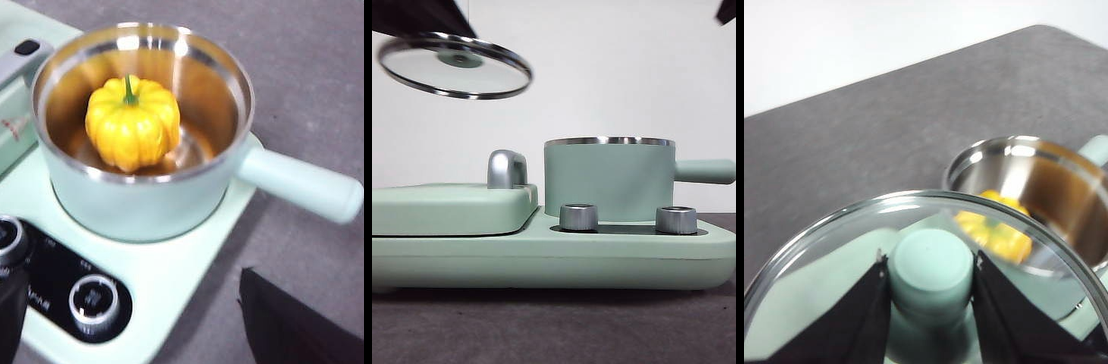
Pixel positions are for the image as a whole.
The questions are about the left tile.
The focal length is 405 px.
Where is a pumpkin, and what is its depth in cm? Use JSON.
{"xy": [133, 123], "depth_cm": 31.6}
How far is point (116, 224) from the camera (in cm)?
29.3
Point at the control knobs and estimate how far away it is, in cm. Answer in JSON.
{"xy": [93, 299], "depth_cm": 26.8}
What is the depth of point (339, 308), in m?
0.341
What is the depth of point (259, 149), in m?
0.285
